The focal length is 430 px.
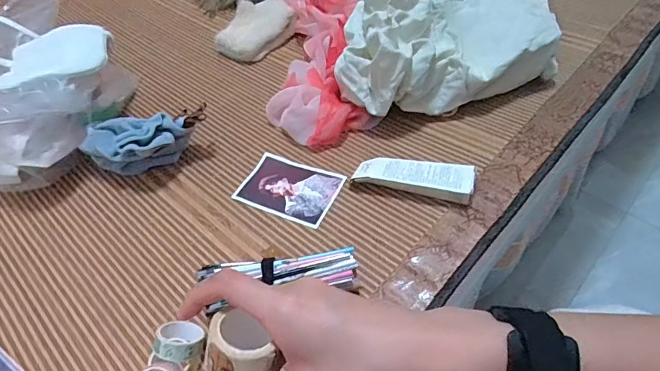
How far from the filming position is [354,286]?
1.202ft

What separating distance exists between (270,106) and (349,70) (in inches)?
4.48

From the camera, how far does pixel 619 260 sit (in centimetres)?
92.6

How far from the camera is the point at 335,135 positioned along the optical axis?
1.685 feet

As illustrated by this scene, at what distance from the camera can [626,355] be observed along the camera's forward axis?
0.733 ft

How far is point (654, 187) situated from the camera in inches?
42.46

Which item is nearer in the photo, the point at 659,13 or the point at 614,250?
the point at 659,13

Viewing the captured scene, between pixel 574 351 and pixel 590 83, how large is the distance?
0.455 metres

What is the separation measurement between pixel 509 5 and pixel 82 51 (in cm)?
54.5

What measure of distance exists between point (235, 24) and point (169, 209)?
35.2 centimetres

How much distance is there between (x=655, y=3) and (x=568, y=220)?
47.1 centimetres

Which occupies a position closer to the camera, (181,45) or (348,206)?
(348,206)

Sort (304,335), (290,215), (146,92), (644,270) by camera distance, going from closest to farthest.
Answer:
(304,335)
(290,215)
(146,92)
(644,270)

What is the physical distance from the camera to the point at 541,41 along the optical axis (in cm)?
50.8

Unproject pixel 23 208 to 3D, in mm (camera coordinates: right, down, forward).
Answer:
(-358, 27, 507)

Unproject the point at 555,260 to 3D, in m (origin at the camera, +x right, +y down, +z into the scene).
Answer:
(0.485, 0.162, 0.933)

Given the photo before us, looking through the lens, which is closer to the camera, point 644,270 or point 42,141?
point 42,141

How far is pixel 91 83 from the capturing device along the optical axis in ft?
1.608

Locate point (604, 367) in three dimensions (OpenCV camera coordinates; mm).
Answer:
(140, 93, 222)

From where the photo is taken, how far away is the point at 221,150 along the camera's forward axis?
53.5 cm

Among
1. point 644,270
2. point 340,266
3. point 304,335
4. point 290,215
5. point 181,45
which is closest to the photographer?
point 304,335

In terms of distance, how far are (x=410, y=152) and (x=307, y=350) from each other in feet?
1.036

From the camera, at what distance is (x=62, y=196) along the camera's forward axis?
1.677ft
